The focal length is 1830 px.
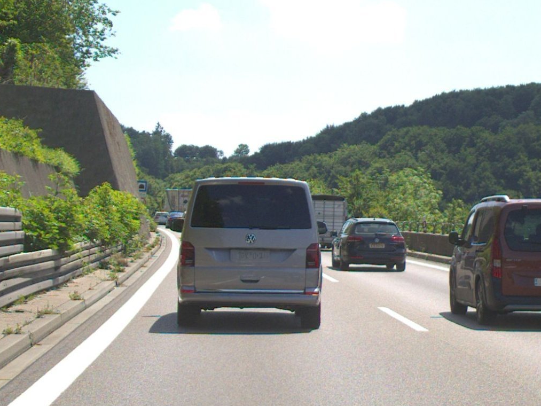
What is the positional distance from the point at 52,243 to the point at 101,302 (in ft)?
9.77

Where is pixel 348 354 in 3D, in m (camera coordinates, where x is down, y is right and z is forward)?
(1.59, 0.83, 19.33)

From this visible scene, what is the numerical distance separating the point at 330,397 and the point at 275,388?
2.85ft

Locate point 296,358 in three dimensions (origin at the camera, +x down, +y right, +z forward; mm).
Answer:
(1590, 265, 18873)

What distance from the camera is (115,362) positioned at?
59.3 ft

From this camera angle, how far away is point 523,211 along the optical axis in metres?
24.5

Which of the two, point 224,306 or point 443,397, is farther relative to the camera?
point 224,306

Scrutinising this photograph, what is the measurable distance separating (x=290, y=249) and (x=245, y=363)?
473 centimetres

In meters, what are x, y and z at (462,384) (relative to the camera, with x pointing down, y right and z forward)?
(1.59, 1.70, 16.17)

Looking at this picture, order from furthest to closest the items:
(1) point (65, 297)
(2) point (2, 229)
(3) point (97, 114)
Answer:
(3) point (97, 114), (1) point (65, 297), (2) point (2, 229)

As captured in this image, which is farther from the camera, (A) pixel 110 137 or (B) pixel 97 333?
(A) pixel 110 137

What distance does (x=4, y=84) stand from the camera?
66329 mm

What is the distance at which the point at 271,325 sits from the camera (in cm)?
2407

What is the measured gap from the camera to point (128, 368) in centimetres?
1741

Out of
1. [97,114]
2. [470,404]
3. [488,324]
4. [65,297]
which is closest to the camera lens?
[470,404]

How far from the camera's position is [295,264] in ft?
73.9

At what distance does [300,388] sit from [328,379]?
0.88 m

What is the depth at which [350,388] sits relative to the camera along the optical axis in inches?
622

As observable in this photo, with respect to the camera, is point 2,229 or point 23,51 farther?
point 23,51

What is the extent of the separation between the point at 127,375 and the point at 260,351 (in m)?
3.22

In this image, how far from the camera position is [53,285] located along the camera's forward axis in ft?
92.7

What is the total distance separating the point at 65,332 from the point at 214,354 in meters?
3.55

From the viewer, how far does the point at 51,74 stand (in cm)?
7720
